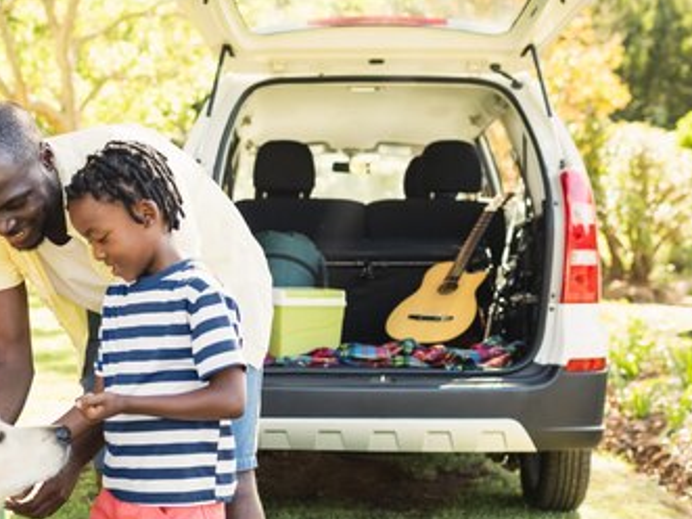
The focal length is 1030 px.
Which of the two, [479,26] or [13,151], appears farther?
[479,26]

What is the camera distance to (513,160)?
17.6ft

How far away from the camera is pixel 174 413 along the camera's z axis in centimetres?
212

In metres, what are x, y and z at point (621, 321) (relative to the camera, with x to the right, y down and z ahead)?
(2.51, 0.57, 9.78)

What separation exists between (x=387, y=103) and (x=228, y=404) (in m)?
3.80

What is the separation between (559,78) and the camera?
53.0 ft

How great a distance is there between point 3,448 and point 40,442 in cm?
9

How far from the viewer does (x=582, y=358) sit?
4.00 metres

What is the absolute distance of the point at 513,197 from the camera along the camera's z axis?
17.8 feet

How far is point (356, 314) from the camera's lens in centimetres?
554

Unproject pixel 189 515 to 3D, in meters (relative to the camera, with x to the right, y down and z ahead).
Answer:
(-0.34, 0.55, 2.19)

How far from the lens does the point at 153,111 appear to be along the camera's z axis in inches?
549

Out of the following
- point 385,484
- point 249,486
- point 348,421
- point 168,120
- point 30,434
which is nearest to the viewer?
point 30,434

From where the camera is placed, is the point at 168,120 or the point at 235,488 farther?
the point at 168,120

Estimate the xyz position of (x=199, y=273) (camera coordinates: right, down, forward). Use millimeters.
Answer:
(-317, 29, 2222)

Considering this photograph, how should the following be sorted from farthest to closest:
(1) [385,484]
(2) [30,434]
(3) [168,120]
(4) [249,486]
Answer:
1. (3) [168,120]
2. (1) [385,484]
3. (4) [249,486]
4. (2) [30,434]

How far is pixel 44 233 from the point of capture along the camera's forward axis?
2331mm

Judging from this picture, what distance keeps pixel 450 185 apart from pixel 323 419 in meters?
2.15

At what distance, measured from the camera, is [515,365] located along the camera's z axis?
4096 millimetres

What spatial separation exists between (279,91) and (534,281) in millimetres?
1771

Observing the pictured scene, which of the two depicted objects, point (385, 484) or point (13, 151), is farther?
point (385, 484)

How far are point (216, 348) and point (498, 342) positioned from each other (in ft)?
9.58

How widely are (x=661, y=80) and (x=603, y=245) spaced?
16682mm
